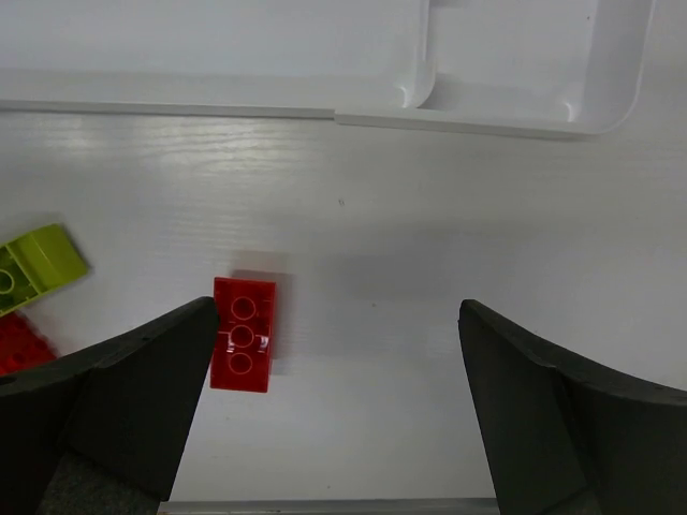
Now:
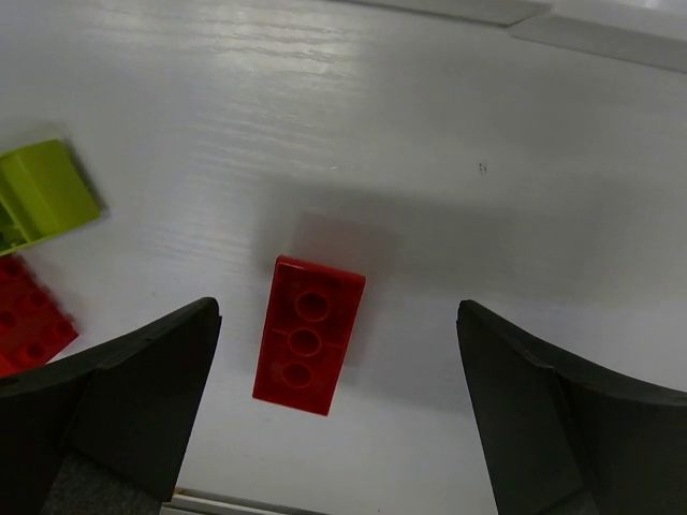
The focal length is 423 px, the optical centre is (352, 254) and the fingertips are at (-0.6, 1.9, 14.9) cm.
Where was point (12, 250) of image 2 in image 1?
[26, 302]
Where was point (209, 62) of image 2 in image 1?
[159, 162]
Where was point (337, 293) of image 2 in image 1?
[258, 296]
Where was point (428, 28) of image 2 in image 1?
[289, 125]
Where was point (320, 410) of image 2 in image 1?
[261, 388]
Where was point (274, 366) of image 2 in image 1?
[222, 360]
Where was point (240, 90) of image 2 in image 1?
[180, 176]
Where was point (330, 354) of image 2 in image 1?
[261, 343]
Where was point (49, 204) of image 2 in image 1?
[53, 265]
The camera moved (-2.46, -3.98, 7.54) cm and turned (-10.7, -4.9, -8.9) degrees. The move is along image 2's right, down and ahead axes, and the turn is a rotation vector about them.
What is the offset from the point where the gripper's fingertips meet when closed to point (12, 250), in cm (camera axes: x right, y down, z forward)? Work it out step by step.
Same point in image 1: (26, 302)
Lens distortion: small
With the camera's turn undone = (26, 302) rotated by (10.7, 4.9, 8.9) degrees = (81, 177)
Shift in y = 177 - 250 = -73 px
Pixels from centre = 177 - 254 = -77 px
Depth = (focal length * move down - pixels from centre * move ahead) / shift = (423 * (-3.98) - (-77) * 7.54) / (-73) = (-1683.54 - (-580.58)) / (-73) = -1102.96 / (-73) = 15.1 cm
Right of the camera ≈ -12.4 cm
Down from the camera ≈ -0.1 cm
Offset = (right, down, depth) - fingertips = (-12.4, -0.1, 15.1) - (-0.6, 1.9, 14.9) = (-11.8, -2.0, 0.2) cm
Is that point where the fingertips would close? no
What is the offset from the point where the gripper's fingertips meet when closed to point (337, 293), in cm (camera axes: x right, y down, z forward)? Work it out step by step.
Same point in image 1: (258, 296)
Lens distortion: small
With the camera's turn undone = (258, 296) rotated by (10.7, 4.9, 8.9) degrees = (296, 205)
Shift in y = 205 - 293 = -88 px
Pixels from centre = 205 - 254 = -49 px
Depth = (focal length * move down - pixels from centre * move ahead) / shift = (423 * (-3.98) - (-49) * 7.54) / (-88) = (-1683.54 - (-369.46)) / (-88) = -1314.08 / (-88) = 14.9 cm
Right of the camera = (x - centre x) * depth / focal length = (337 - 352) * 14.9 / 423 = -0.5 cm
Down from the camera = (y - centre y) * depth / focal length = (293 - 254) * 14.9 / 423 = 1.4 cm
Offset = (right, down, depth) - fingertips = (-0.5, 1.4, 14.9) - (-0.6, 1.9, 14.9) = (0.1, -0.5, 0.0) cm
Is that point where the fingertips would close? yes
